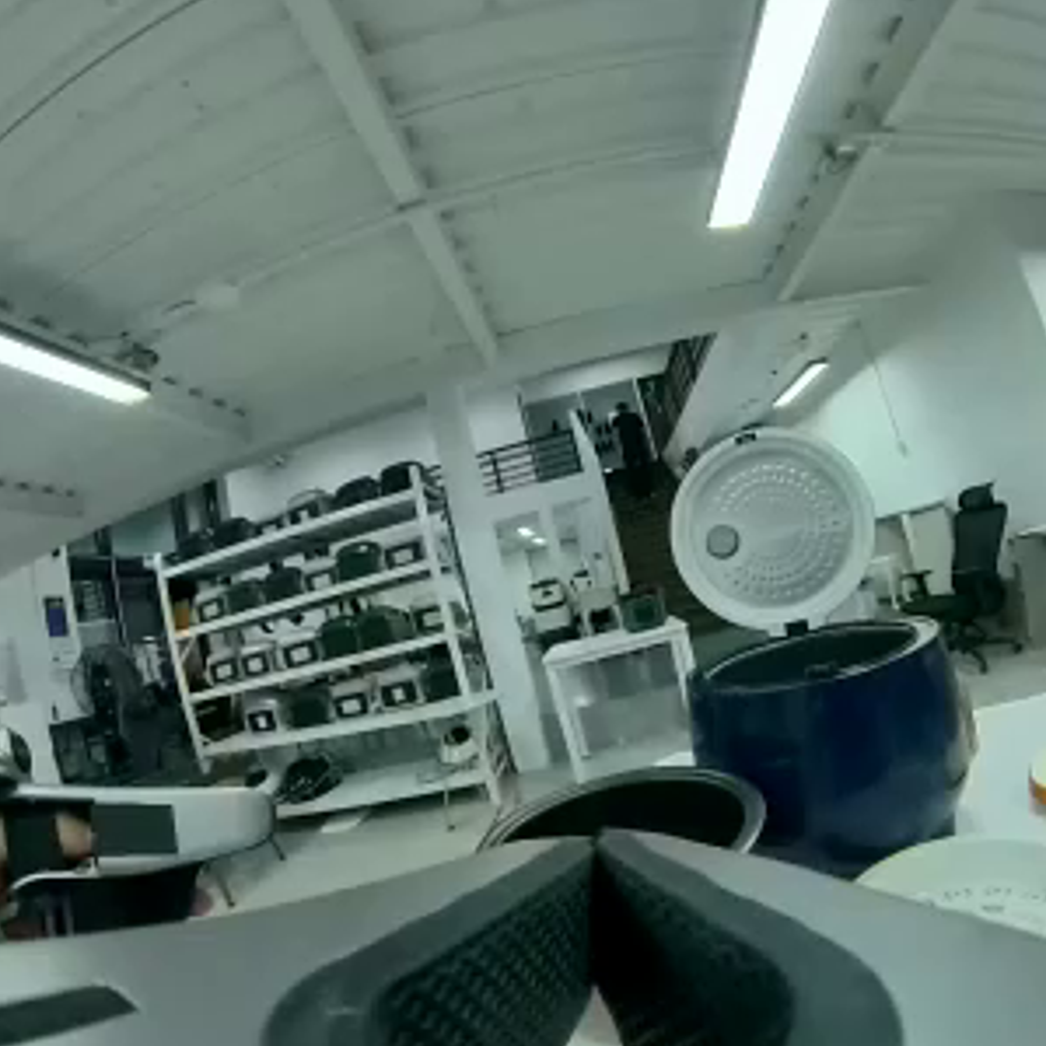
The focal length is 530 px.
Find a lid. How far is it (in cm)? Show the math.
Pixel: (774, 516)
Opposite edges: (673, 529), (872, 529)
Span in the image = 872 − 673 = 199 px
Physical span ≈ 26.9 cm
Distance from the camera = focal length × physical span ÷ span in the image = 530 × 26.9 ÷ 199 = 71.6 cm
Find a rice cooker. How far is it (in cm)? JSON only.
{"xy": [844, 722], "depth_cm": 41.2}
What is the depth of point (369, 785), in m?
3.03
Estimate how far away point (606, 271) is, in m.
2.99
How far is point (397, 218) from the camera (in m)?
1.88
